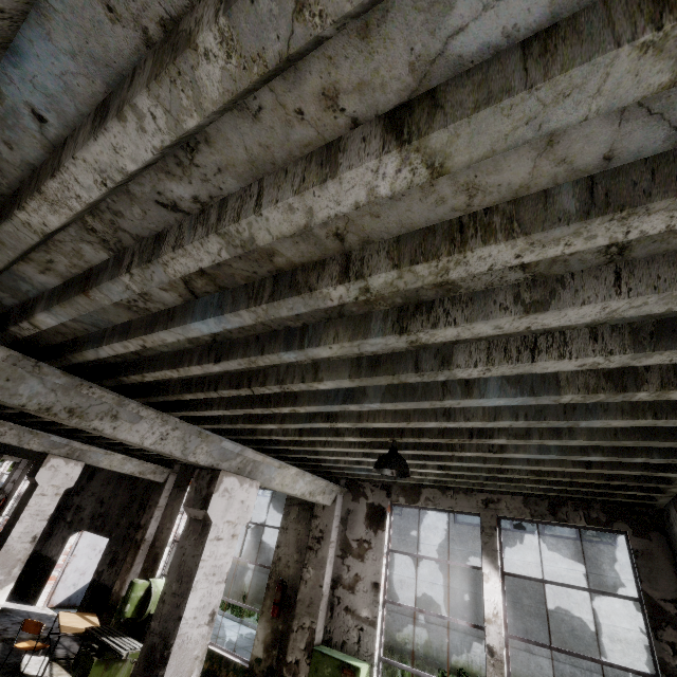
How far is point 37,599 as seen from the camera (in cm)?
1073

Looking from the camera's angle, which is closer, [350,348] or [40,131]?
[40,131]

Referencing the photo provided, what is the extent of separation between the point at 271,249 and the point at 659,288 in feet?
5.93

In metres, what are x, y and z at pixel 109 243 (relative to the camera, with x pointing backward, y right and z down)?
(-2.05, -1.39, -0.57)

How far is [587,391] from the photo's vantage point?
230cm

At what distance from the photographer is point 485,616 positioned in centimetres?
512

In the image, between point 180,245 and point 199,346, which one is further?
point 199,346

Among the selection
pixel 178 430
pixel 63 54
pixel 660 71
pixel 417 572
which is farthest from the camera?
pixel 417 572

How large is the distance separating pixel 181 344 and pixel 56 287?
0.99 metres

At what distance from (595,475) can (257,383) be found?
4142mm

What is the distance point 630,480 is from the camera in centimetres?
390

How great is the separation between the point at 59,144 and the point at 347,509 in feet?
23.8

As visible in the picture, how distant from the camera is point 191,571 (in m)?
4.30

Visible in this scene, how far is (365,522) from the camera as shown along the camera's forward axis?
6.75 m

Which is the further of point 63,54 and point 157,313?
point 157,313

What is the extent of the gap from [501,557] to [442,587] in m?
10.7

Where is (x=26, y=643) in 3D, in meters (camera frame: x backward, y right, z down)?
(-6.77, -6.23, 6.10)

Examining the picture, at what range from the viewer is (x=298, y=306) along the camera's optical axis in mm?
1983

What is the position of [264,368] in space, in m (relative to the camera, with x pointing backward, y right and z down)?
(-3.29, -0.71, 0.29)

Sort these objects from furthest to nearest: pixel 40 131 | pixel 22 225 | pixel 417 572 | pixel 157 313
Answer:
pixel 417 572 > pixel 157 313 > pixel 22 225 > pixel 40 131

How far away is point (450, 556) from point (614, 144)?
16.7 metres

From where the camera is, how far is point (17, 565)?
283 inches

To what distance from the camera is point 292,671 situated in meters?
5.85
